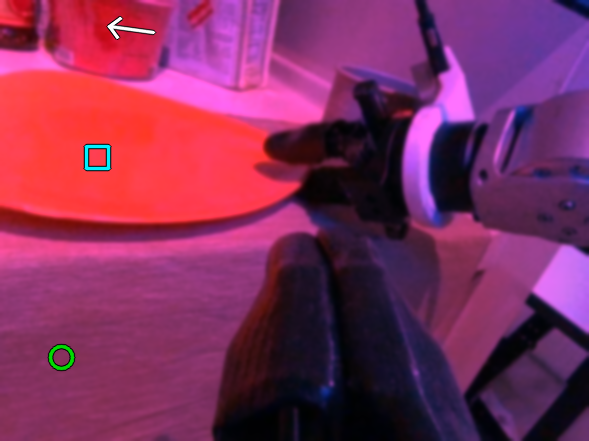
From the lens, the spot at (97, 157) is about 0.251 metres away.
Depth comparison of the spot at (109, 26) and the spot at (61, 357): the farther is the spot at (109, 26).
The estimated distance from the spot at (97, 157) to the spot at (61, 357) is 0.109 metres.
